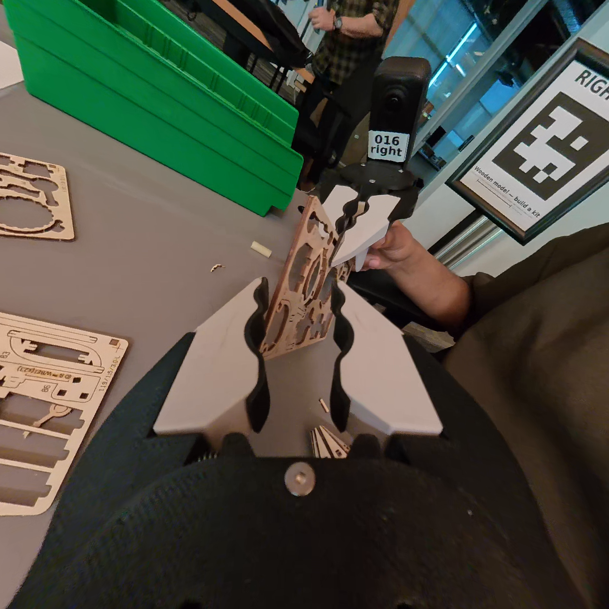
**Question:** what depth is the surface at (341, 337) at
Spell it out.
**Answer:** one hundred eight millimetres

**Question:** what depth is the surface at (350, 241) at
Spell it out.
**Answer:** one hundred ninety-four millimetres

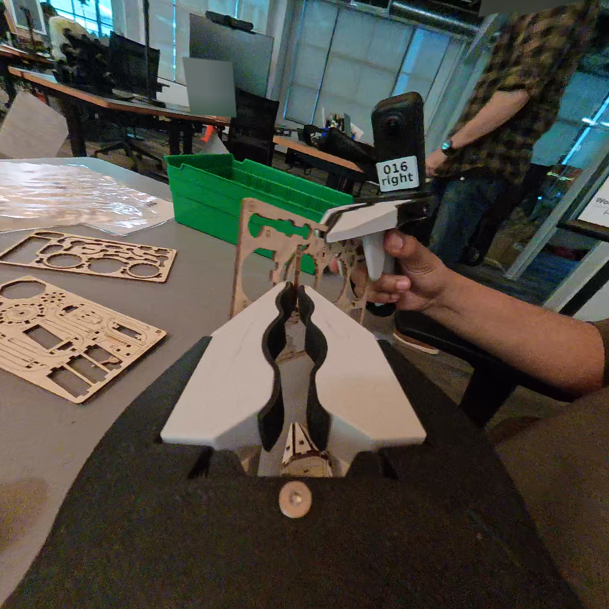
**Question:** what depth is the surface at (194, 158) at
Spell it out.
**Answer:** four hundred ninety-one millimetres

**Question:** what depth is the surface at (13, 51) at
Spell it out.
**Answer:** two thousand nine hundred eight millimetres

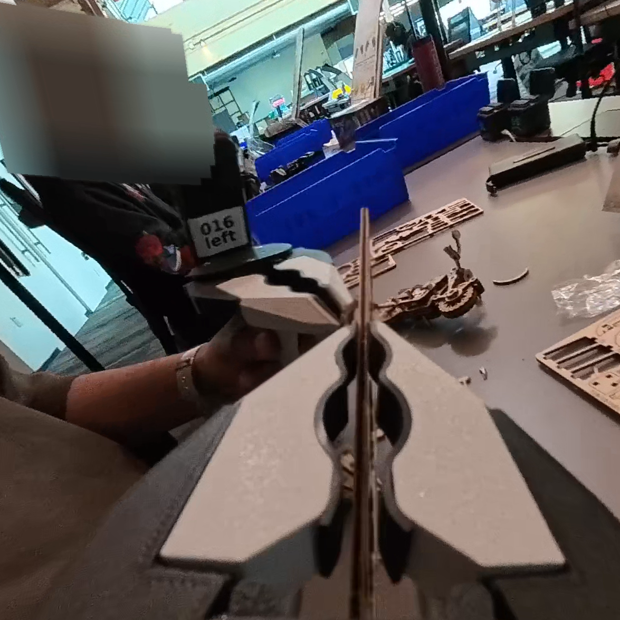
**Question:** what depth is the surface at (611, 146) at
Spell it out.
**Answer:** five hundred thirty-five millimetres

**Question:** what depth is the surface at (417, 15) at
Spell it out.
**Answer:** four thousand six hundred twenty-eight millimetres

